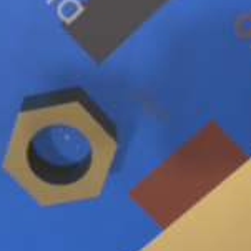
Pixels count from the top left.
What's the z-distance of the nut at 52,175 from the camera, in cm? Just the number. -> 26.7
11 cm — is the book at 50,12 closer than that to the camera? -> no
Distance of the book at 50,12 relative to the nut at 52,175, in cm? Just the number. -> 5.2
